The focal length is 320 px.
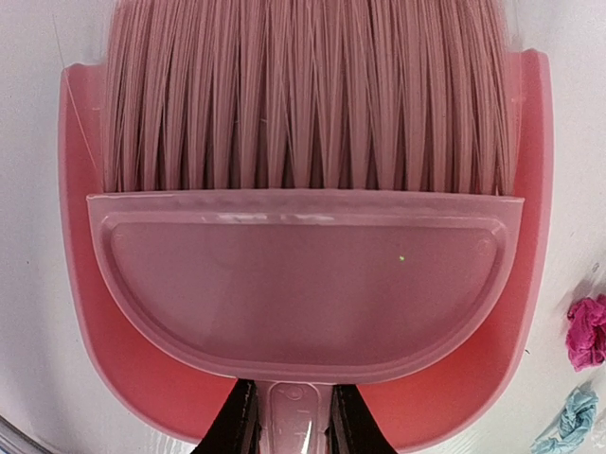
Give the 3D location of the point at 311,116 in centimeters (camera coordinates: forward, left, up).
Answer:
(7.4, -0.4, 2.5)

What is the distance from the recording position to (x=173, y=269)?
0.247ft

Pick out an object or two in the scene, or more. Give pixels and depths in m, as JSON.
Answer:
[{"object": "pink dustpan", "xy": [90, 312], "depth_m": 0.085}, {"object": "pink brush", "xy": [303, 274], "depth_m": 0.072}]

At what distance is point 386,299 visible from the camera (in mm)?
71

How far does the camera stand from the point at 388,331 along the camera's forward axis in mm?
72

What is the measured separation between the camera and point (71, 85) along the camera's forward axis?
0.265 ft

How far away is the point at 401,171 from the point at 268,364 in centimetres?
5.7

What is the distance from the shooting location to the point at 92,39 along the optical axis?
0.271 ft

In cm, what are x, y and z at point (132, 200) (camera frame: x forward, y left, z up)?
(7.4, 4.1, 0.5)

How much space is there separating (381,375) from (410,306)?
0.064ft

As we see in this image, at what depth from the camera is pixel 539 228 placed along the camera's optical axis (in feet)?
0.24

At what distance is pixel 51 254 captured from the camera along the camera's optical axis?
110 millimetres

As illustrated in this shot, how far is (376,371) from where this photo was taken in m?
0.07

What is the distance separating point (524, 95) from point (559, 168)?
0.107 ft

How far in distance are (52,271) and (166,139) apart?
0.09 metres
